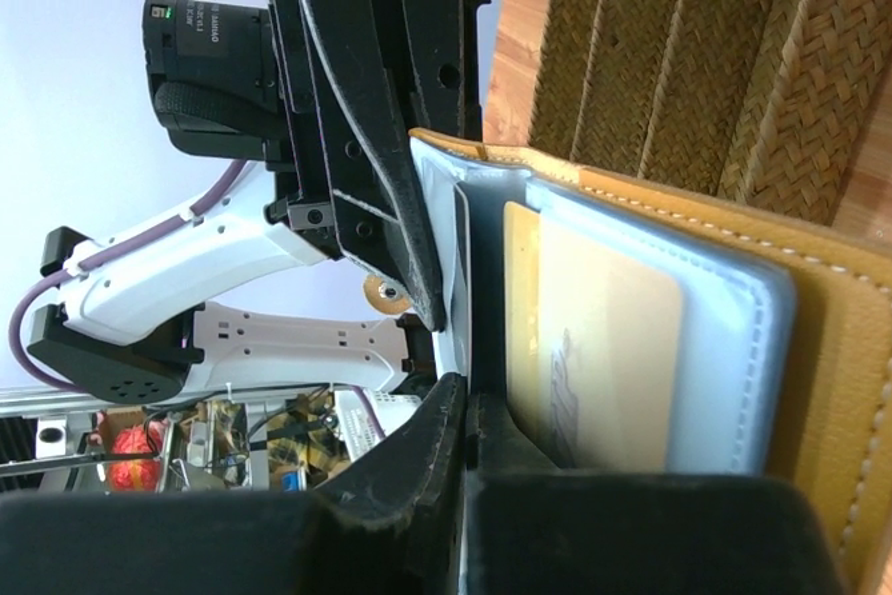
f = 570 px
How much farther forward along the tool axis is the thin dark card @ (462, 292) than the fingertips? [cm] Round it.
About 2 cm along the axis.
